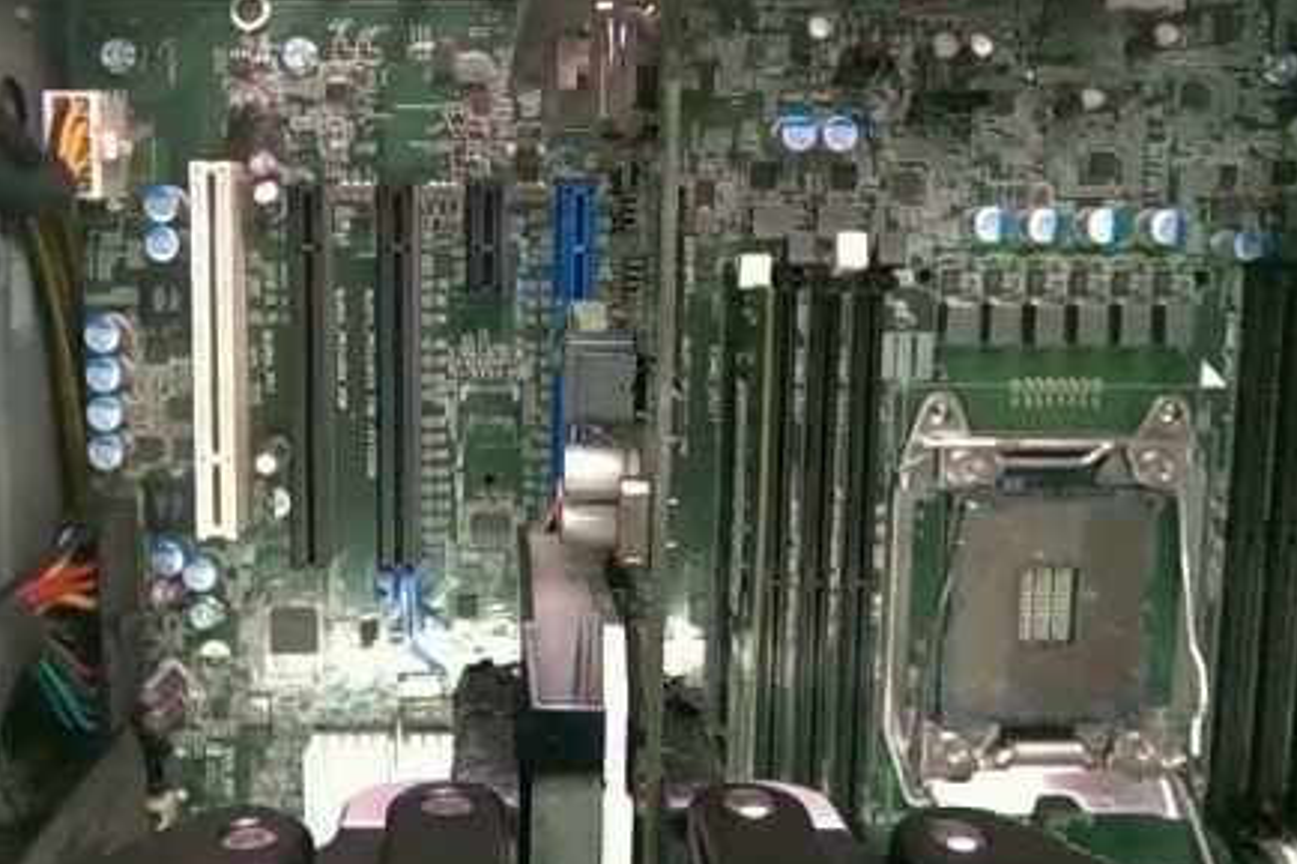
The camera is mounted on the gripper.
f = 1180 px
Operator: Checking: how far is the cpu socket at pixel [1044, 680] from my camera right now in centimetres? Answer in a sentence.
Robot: From the lens, the cpu socket at pixel [1044, 680] is about 28.4 centimetres away.
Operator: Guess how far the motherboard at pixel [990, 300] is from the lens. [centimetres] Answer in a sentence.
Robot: The distance between the camera and the motherboard at pixel [990, 300] comes out to 27.6 centimetres.
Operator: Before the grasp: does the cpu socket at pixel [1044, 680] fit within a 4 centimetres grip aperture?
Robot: nope
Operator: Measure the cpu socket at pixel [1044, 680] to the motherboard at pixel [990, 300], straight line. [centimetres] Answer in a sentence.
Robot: The vector from the cpu socket at pixel [1044, 680] to the motherboard at pixel [990, 300] has a length of 9.4 centimetres.
